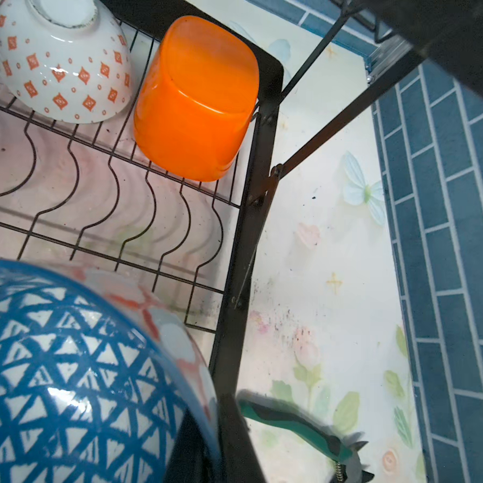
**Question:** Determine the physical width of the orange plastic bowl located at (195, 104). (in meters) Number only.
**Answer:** 0.089

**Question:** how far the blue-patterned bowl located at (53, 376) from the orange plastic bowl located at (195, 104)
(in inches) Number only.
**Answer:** 7.5

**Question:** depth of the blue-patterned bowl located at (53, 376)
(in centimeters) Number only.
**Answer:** 12.7

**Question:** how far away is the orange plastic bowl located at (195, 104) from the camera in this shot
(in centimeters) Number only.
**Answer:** 20.9

